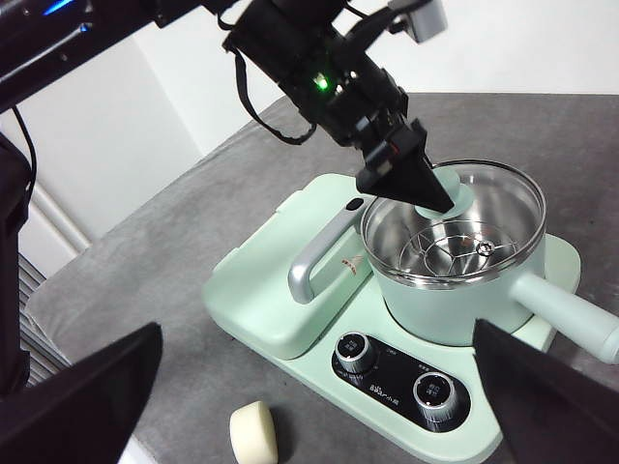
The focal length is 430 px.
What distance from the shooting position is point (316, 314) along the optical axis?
440 mm

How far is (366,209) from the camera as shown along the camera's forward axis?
423 millimetres

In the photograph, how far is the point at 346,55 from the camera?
12.32 inches

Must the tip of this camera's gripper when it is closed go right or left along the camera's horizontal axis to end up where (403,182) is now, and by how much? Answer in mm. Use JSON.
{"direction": "right", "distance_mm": 69}

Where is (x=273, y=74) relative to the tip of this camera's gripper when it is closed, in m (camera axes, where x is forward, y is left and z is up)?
(0.204, 0.034, 0.147)

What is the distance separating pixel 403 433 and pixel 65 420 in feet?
1.041

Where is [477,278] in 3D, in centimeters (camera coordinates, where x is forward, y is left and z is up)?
(33.1, -12.1, -3.7)

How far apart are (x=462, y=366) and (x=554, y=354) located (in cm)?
10.5

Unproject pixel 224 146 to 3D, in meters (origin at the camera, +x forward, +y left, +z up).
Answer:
(1.029, 0.218, 0.199)

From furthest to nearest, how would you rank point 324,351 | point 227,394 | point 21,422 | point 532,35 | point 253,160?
point 253,160
point 532,35
point 227,394
point 324,351
point 21,422

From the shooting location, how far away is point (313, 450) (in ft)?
1.383

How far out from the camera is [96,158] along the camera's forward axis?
1469 mm

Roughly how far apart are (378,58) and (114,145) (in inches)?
39.71

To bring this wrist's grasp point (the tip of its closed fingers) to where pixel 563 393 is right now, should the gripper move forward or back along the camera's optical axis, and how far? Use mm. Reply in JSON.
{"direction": "back", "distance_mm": 41}

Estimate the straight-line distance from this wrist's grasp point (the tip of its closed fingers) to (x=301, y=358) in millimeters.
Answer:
330

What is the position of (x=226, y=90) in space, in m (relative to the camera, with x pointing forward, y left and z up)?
(1.333, 0.276, 0.429)

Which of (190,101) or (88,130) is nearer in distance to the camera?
(88,130)

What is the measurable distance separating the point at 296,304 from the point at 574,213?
0.353 meters

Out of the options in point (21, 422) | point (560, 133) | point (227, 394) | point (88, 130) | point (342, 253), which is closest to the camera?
point (21, 422)

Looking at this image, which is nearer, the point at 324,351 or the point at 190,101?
the point at 324,351

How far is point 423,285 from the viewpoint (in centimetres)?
34.9

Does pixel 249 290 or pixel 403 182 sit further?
pixel 249 290

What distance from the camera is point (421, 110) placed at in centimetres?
84.0

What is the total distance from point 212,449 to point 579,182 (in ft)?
1.778

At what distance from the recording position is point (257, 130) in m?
1.033

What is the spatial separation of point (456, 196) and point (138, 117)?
4.666 feet

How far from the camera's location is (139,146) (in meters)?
1.558
